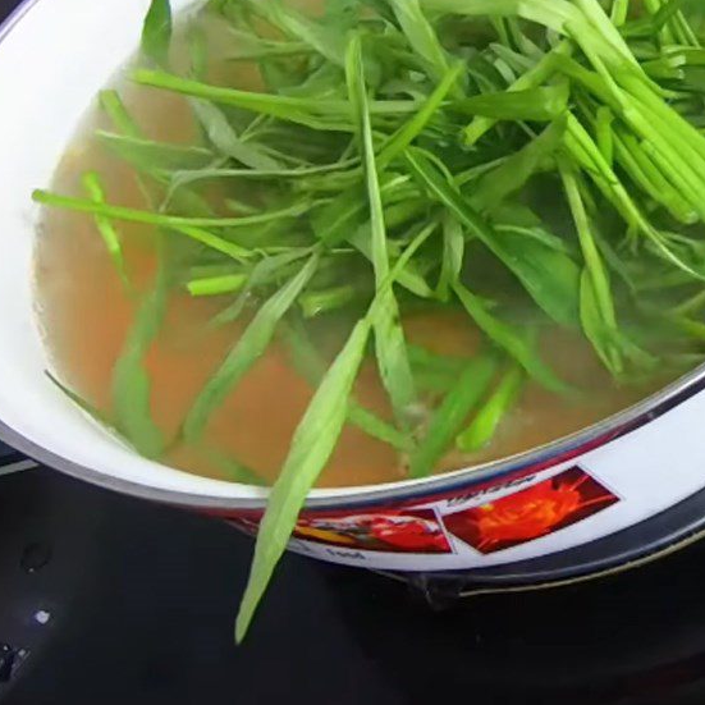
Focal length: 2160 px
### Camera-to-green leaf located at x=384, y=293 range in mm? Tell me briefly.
Estimated at 563 millimetres.

